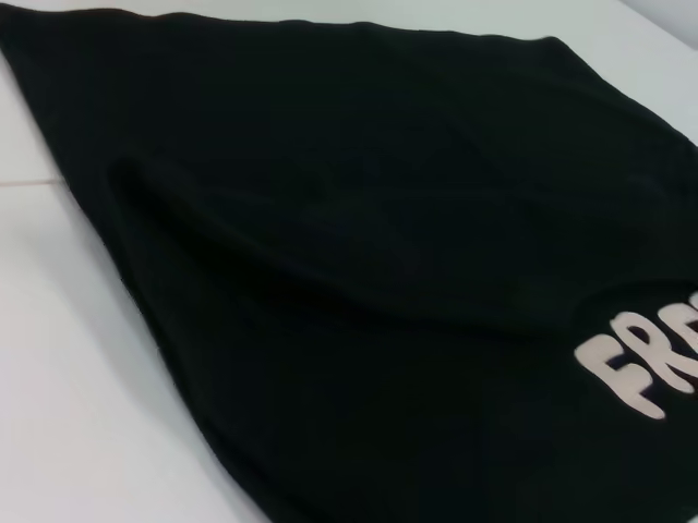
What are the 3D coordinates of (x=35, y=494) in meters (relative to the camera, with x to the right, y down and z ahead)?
(-0.089, 0.067, 0.195)

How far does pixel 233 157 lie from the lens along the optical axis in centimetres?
35.2

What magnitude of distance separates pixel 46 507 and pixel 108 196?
0.457ft

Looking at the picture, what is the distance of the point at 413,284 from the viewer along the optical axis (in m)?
0.305

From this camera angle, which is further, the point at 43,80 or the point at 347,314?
the point at 43,80

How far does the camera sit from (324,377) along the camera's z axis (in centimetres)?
25.0

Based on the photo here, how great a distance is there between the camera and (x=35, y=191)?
0.290m

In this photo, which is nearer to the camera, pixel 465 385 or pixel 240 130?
pixel 465 385

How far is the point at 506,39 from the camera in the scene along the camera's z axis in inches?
25.15

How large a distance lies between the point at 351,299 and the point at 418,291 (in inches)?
1.44

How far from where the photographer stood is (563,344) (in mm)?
308

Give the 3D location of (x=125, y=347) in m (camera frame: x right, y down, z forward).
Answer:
(-0.078, 0.030, 0.242)

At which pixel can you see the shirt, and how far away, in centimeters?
(360, 262), 30.4 centimeters

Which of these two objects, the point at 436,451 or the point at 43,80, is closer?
the point at 436,451

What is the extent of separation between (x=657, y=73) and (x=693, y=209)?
32.9 centimetres

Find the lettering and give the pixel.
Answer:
(638, 371)

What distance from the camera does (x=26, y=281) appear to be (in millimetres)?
251

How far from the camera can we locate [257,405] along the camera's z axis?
232 millimetres

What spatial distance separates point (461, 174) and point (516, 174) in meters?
0.046
